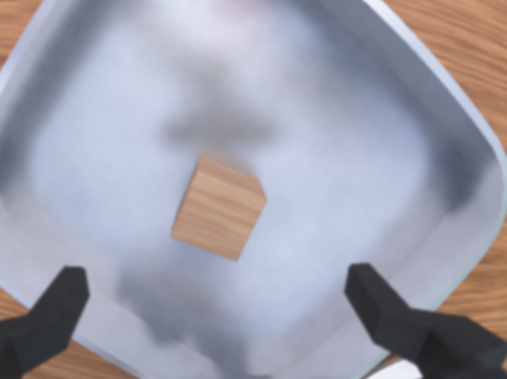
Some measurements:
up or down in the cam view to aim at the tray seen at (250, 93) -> up
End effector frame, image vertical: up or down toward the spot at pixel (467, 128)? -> up
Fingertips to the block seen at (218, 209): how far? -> 6.6cm
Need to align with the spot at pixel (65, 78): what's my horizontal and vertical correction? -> left 7.4cm, up 5.1cm
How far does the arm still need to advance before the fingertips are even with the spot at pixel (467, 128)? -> 6.6cm
